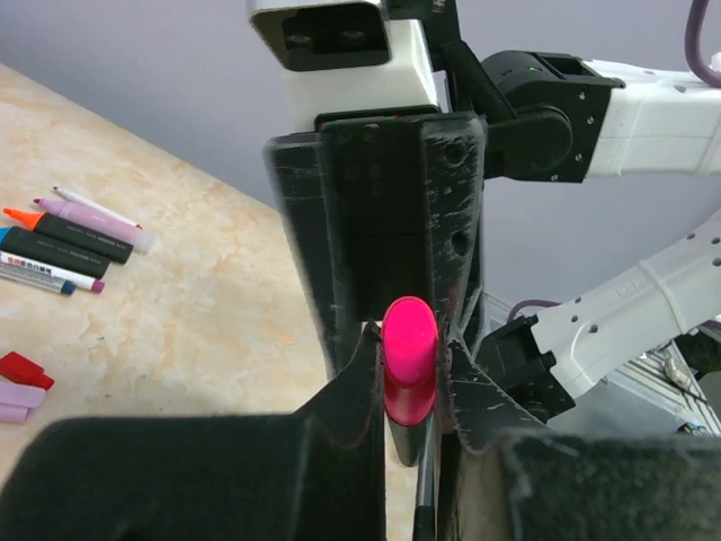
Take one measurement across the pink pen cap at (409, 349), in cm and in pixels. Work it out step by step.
Physical size: about 3.7 cm
Opposite edges: (409, 296), (409, 426)
Apparent size = 426 - 296 = 130 px
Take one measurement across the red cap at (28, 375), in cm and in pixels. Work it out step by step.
Physical size: about 3.6 cm
Opposite edges: (0, 359), (50, 387)
Apparent size = sqrt((50 - 0)^2 + (387 - 359)^2) = 57 px
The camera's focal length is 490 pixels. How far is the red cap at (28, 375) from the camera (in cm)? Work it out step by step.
Distance from the camera = focal length * physical size / apparent size = 490 * 3.6 / 57 = 30.9 cm
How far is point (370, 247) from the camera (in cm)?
18.9
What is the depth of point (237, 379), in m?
0.420
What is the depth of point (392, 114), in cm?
18.8
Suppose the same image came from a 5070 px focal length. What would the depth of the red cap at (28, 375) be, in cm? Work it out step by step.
Distance from the camera = focal length * physical size / apparent size = 5070 * 3.6 / 57 = 320.2 cm
